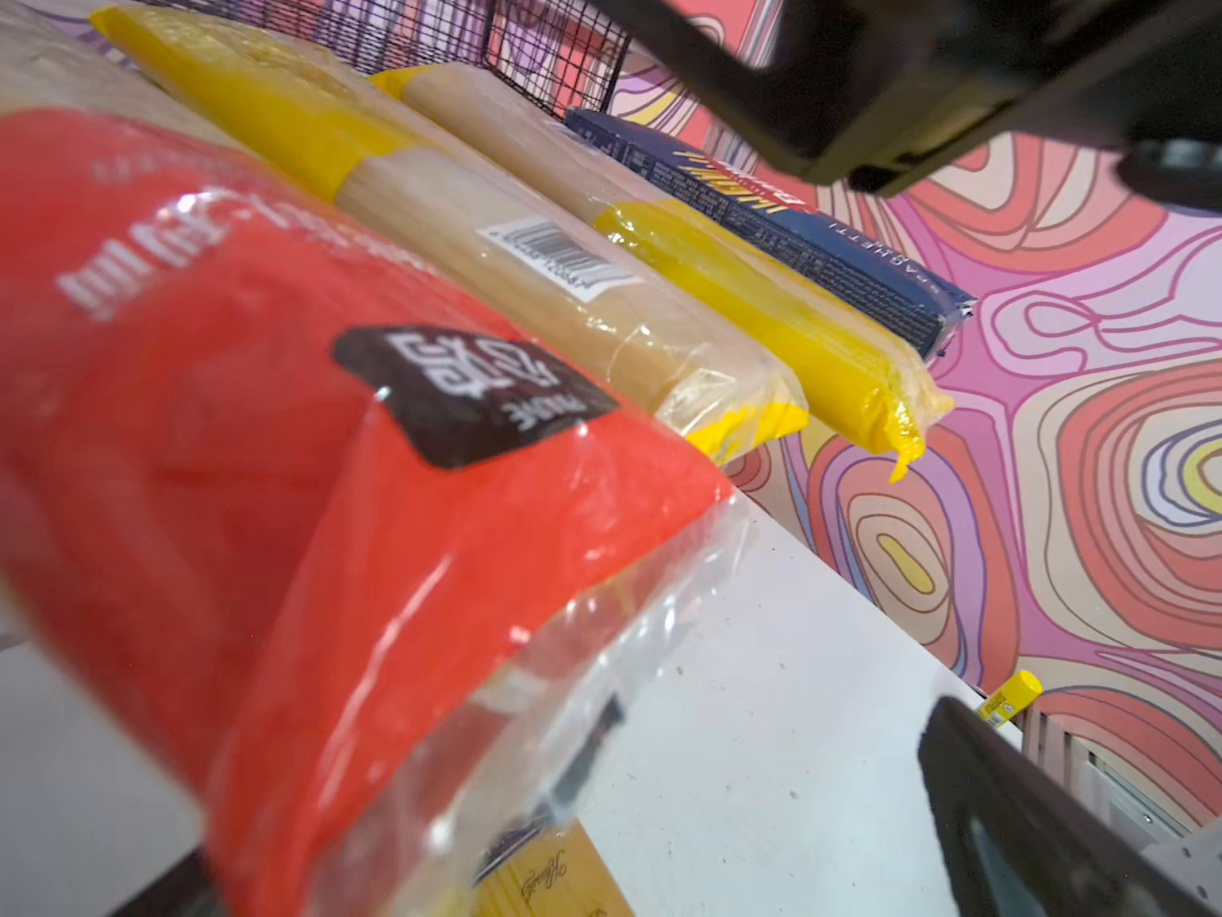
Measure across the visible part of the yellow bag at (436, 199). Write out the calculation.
True size ≈ 27.4 cm
Edges: (153, 8), (784, 434)
Size in pixels = √((784 - 153)² + (434 - 8)²) = 761 px
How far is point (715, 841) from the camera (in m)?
0.408
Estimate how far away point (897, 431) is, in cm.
18.7
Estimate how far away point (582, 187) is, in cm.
22.9
